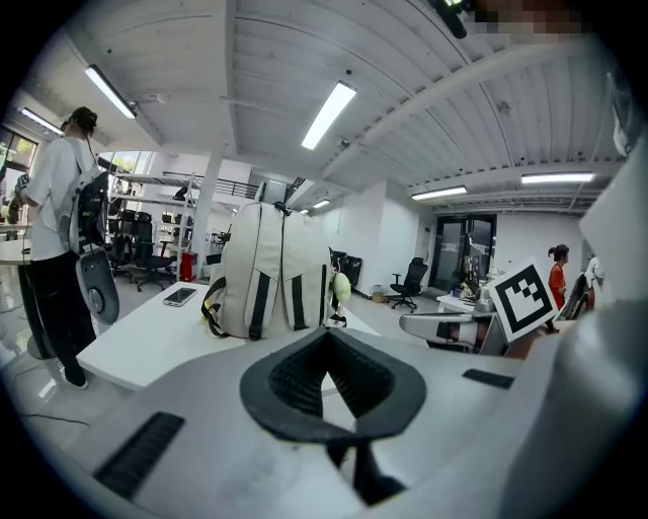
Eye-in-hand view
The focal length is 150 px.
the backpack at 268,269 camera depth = 0.4 m.
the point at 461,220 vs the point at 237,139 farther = The point at 461,220.
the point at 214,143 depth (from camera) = 2.3 m.
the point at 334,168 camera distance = 3.0 m.
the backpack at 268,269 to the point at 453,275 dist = 1.7 m.
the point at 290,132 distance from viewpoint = 2.2 m.
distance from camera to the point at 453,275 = 1.3 m.
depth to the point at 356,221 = 4.0 m.
